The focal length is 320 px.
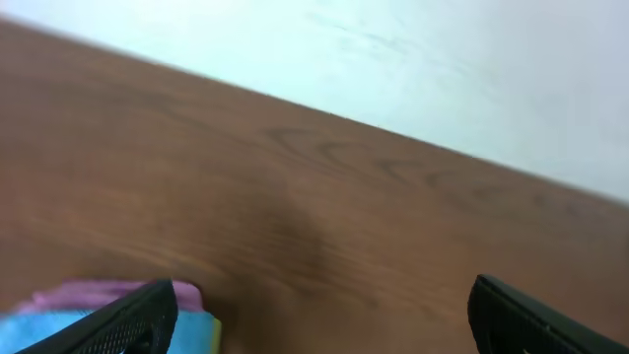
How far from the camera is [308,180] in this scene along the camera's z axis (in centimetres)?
49.2

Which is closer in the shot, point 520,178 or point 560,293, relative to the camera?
point 560,293

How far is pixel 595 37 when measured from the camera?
539mm

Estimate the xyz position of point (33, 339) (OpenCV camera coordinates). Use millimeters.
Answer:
(-177, 102, 200)

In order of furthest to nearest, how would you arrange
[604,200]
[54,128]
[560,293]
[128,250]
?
[604,200]
[560,293]
[54,128]
[128,250]

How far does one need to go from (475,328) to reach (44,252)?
401 mm

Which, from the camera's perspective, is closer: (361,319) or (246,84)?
(361,319)

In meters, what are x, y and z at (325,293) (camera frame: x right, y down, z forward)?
(0.014, 0.140, 0.383)

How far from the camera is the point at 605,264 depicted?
56.9cm

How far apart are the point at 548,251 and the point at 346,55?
493 mm

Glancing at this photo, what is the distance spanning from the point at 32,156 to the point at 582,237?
2.931ft

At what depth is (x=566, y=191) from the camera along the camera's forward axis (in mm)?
696

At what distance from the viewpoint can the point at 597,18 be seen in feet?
1.704

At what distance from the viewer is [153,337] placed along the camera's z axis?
0.277 ft

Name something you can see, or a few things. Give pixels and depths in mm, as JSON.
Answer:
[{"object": "pale wall", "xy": [462, 59], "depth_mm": 571}]

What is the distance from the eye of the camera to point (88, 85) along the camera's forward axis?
0.491m

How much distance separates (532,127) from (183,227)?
682mm

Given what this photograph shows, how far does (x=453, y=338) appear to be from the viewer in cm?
39.2
